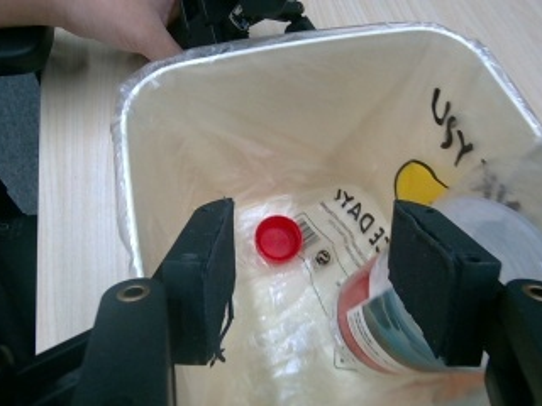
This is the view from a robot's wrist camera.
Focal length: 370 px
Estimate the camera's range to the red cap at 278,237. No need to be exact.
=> Maybe 258 mm.
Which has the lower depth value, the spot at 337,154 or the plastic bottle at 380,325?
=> The plastic bottle at 380,325 is closer to the camera.
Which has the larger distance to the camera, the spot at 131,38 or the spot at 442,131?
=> Probably the spot at 131,38.
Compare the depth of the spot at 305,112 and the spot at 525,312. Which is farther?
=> Farther: the spot at 305,112
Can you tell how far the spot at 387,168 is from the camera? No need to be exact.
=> 234 mm from the camera.
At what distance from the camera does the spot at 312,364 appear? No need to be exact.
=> It's 230 mm away.
